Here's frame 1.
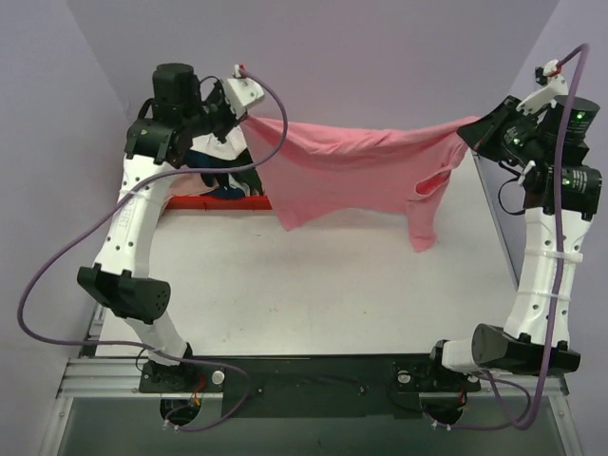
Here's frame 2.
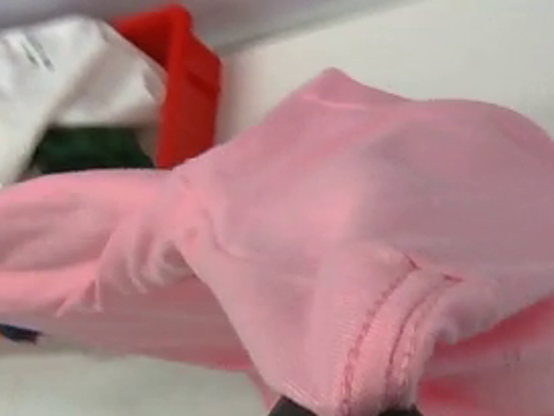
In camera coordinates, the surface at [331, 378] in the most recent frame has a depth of 11.4 cm.
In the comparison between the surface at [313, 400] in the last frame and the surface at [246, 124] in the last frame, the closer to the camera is the surface at [313, 400] in the last frame.
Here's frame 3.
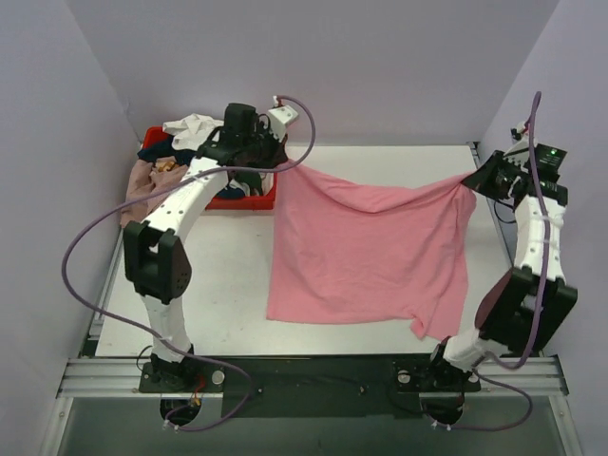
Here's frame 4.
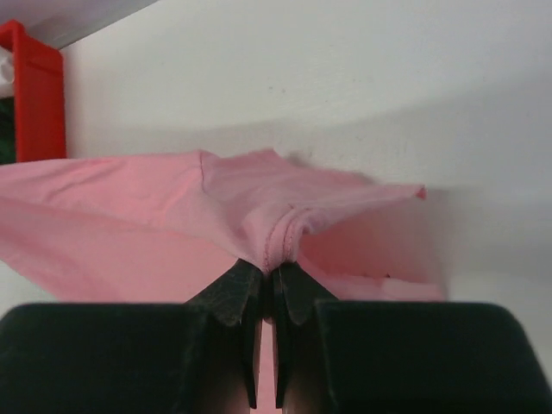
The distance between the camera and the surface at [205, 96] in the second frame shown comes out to 74.5 cm.
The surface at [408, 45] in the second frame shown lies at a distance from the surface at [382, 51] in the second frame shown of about 2.5 cm.
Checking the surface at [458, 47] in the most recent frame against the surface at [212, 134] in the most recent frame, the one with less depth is the surface at [458, 47] in the most recent frame.
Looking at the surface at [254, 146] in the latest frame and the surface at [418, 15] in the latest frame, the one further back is the surface at [254, 146] in the latest frame.
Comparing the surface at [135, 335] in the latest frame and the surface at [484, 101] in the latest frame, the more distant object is the surface at [484, 101] in the latest frame.
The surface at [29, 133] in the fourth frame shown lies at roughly 50.7 cm from the camera.
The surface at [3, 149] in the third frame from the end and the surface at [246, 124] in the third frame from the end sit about 20.8 cm from each other.
